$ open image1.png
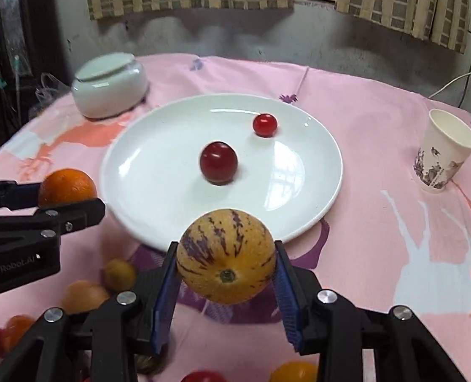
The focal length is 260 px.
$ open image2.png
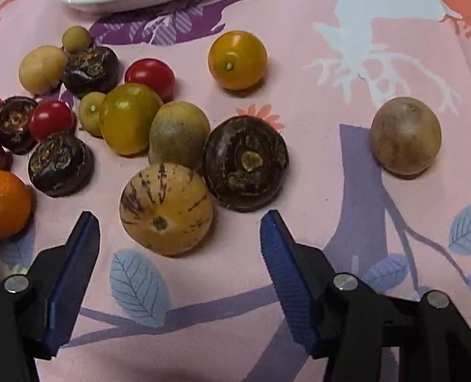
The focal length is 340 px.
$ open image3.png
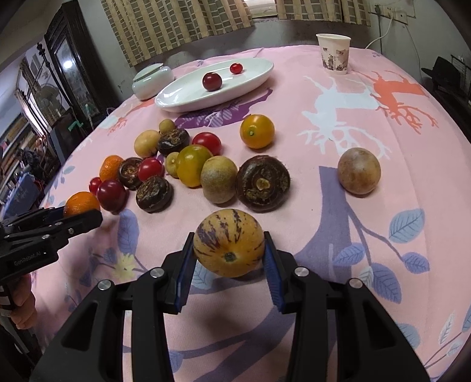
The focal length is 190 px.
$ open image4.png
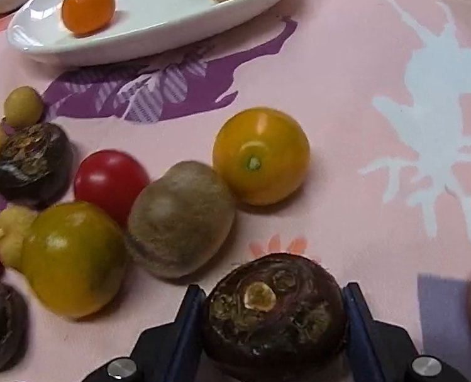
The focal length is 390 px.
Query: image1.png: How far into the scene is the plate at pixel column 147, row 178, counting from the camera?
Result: 0.277 m
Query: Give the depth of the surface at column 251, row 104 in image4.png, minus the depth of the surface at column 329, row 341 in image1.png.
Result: 0.137 m
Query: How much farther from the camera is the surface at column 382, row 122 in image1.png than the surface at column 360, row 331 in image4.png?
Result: 0.254 m
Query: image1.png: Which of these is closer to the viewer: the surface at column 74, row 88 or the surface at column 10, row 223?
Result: the surface at column 10, row 223
